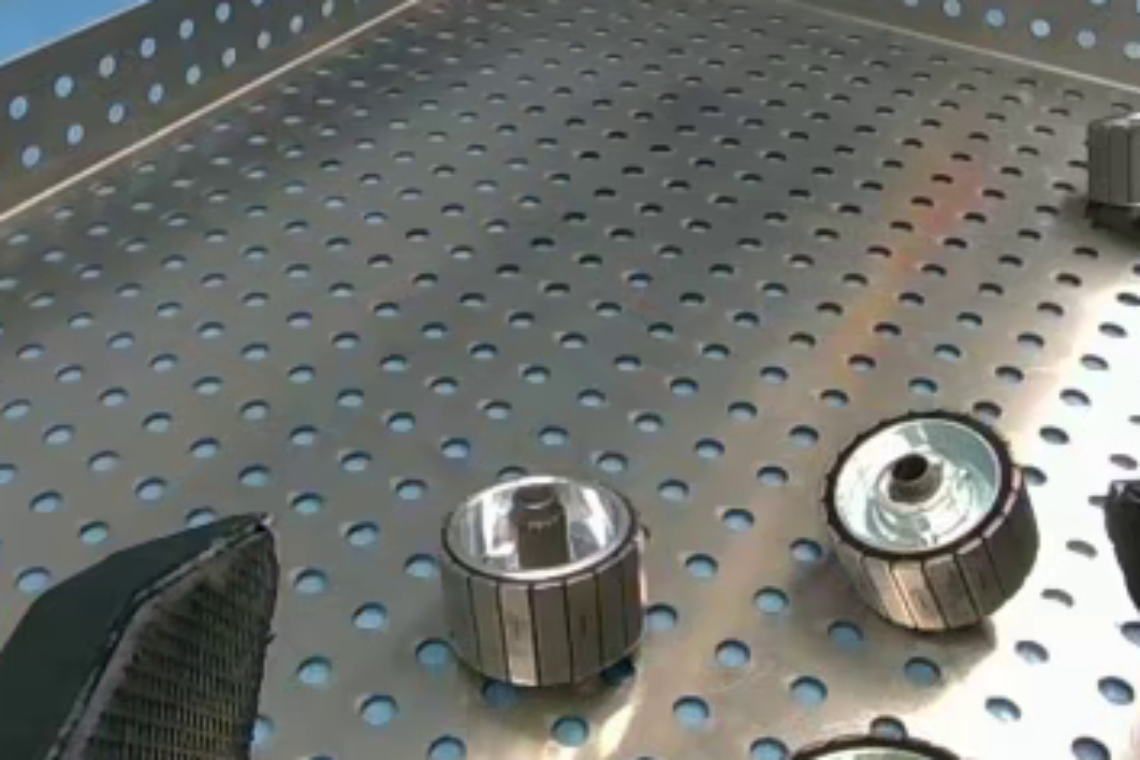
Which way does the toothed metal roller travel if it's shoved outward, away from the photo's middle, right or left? right
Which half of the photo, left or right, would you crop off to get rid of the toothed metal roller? right
